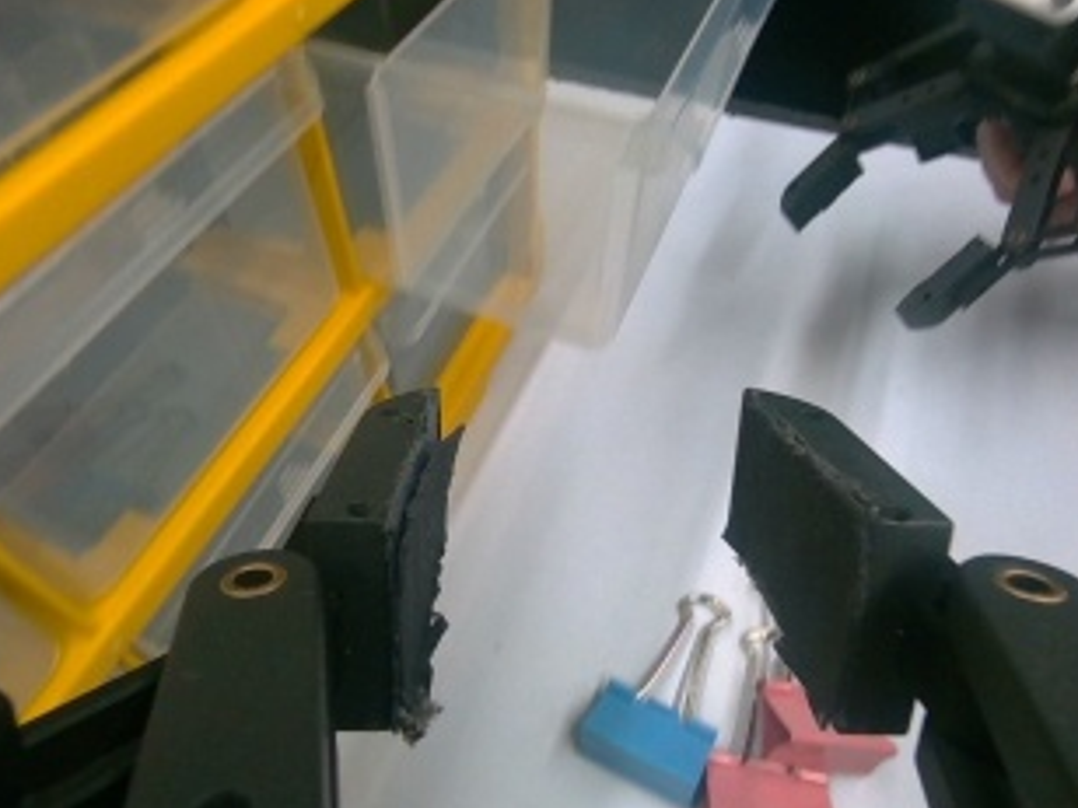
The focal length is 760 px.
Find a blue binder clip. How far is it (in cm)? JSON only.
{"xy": [642, 736], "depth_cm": 26.0}
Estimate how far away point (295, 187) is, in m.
0.200
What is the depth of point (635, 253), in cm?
20.5
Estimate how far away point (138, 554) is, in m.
0.188
